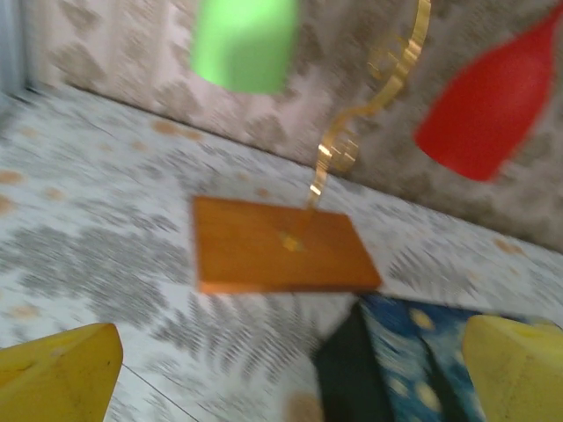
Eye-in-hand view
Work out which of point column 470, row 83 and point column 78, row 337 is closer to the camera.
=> The closer one is point column 78, row 337.
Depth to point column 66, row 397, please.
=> Depth: 2.9 in.
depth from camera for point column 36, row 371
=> 2.6 in.
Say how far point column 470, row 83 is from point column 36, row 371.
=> The distance is about 12.1 in.
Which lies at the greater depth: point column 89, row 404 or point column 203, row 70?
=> I think point column 203, row 70.
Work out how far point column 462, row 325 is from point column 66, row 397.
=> approx 11.5 in
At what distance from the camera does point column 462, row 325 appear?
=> About 11.2 in.
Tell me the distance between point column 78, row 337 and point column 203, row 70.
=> I get 9.4 in.
